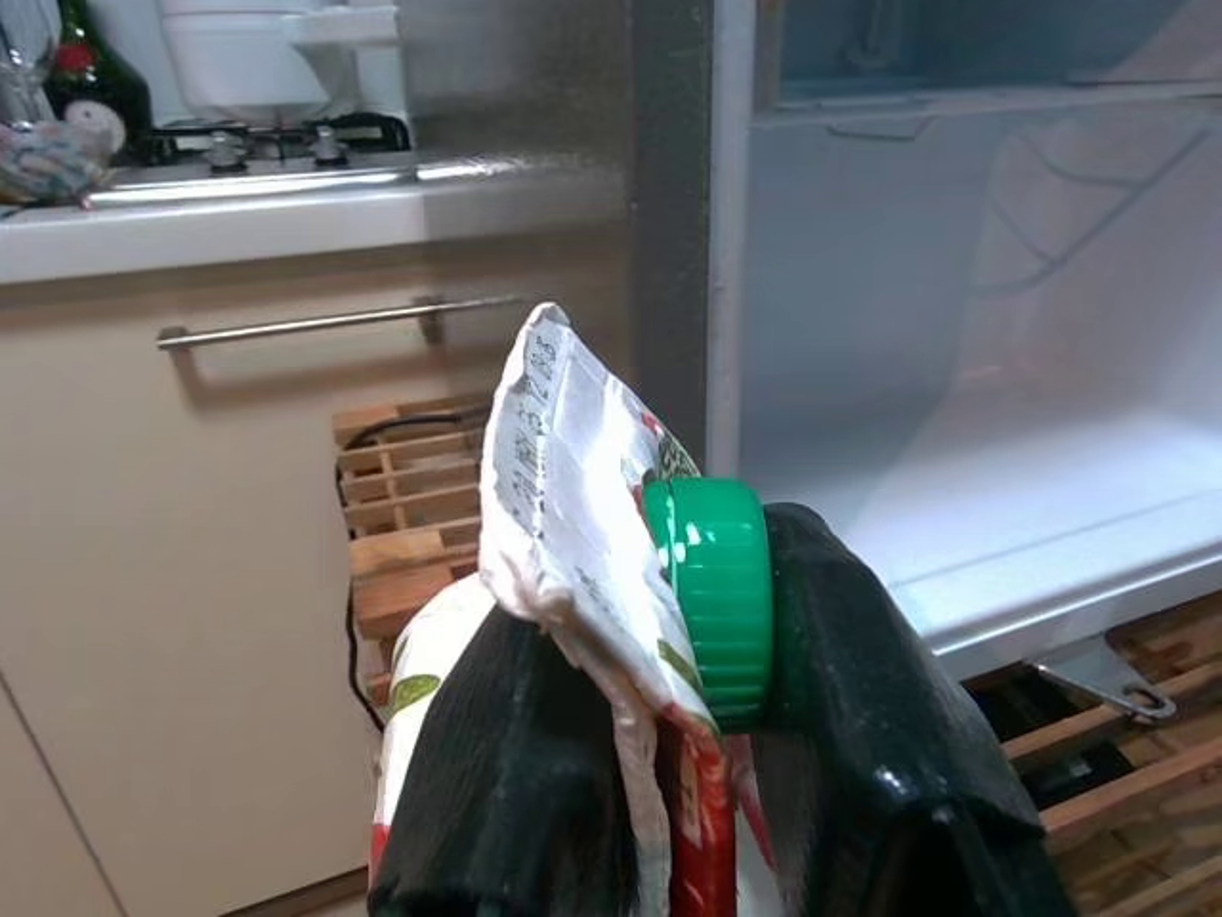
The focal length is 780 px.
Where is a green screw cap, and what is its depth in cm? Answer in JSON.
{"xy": [707, 520], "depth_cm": 7.7}
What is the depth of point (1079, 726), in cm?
30.9
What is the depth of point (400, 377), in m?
0.632
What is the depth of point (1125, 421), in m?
0.461
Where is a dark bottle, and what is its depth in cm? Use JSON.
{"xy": [96, 90], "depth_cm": 84.2}
